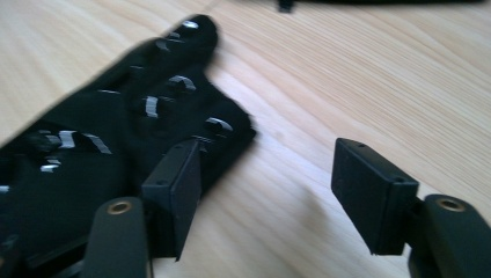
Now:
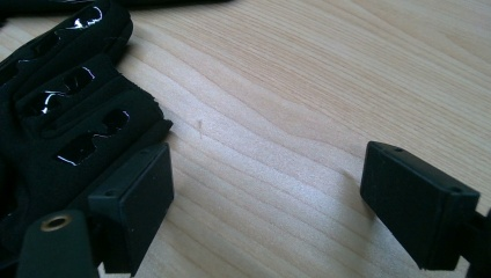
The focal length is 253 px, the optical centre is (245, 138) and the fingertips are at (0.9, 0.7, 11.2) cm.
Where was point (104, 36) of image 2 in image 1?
[199, 48]
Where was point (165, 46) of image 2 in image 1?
[246, 59]
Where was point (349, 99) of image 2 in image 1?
[413, 125]
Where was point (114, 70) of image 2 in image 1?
[205, 79]
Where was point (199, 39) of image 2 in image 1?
[277, 55]
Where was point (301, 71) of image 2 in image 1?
[370, 94]
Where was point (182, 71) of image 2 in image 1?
[263, 85]
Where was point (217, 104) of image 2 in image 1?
[295, 119]
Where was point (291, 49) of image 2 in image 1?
[362, 73]
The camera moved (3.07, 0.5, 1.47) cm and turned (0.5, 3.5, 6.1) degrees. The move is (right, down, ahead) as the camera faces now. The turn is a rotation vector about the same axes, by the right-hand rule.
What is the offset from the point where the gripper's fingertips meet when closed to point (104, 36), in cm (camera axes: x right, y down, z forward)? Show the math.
Match in image 1: (199, 48)
Lens distortion: small
Corrected for the turn = (199, 48) rotated by (-0.5, -3.5, -6.1) degrees = (174, 55)
Parallax in x = 174 − 104 = 70 px
Pixels from centre = 174 − 245 = -71 px
Depth = (focal length × move right − pixels from centre × move ahead) / parallax = (253 × 3.07 − (-71) × 1.47) / 70 = (776.71 − (-104.37)) / 70 = 881.08 / 70 = 12.6 cm
Right of the camera = (x − centre x) × depth / focal length = (104 − 245) × 12.6 / 253 = -7.0 cm
Down from the camera = (y − centre y) × depth / focal length = (36 − 138) × 12.6 / 253 = -5.1 cm
From the fingertips = (right, down, depth) − fingertips = (-7.0, -5.1, 12.6) − (0.9, 0.7, 11.2) = (-7.9, -5.8, 1.4) cm
Between the fingers? no
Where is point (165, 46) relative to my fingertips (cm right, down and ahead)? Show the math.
Match in image 1: (246, 59)
Lens distortion: small
Corrected for the turn = (246, 59) rotated by (-0.5, -3.5, -6.1) degrees = (222, 62)
Parallax in x = 222 − 165 = 57 px
Pixels from centre = 222 − 245 = -23 px
Depth = (focal length × move right − pixels from centre × move ahead) / parallax = (253 × 3.07 − (-23) × 1.47) / 57 = (776.71 − (-33.81)) / 57 = 810.52 / 57 = 14.2 cm
Right of the camera = (x − centre x) × depth / focal length = (165 − 245) × 14.2 / 253 = -4.5 cm
Down from the camera = (y − centre y) × depth / focal length = (46 − 138) × 14.2 / 253 = -5.2 cm
From the fingertips = (right, down, depth) − fingertips = (-4.5, -5.2, 14.2) − (0.9, 0.7, 11.2) = (-5.4, -5.9, 3.0) cm
Between the fingers? no
